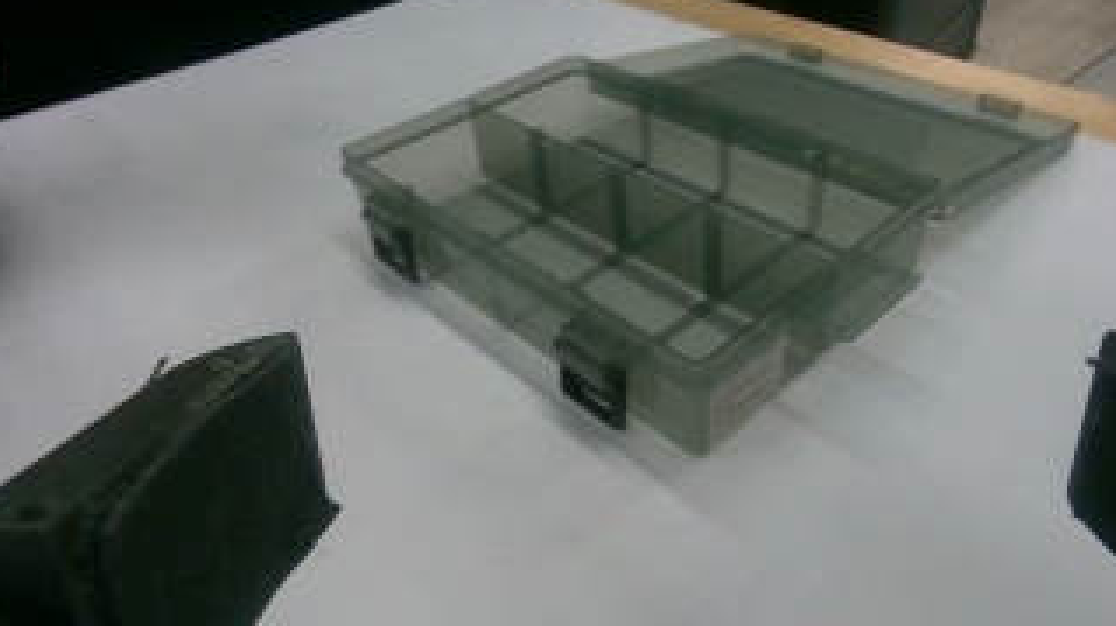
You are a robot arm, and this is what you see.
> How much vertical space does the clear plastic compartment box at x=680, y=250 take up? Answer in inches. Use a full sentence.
The clear plastic compartment box at x=680, y=250 stands 1.6 inches high.
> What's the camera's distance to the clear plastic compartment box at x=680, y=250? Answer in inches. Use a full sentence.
Looking through the camera, the clear plastic compartment box at x=680, y=250 is about 11.3 inches away.
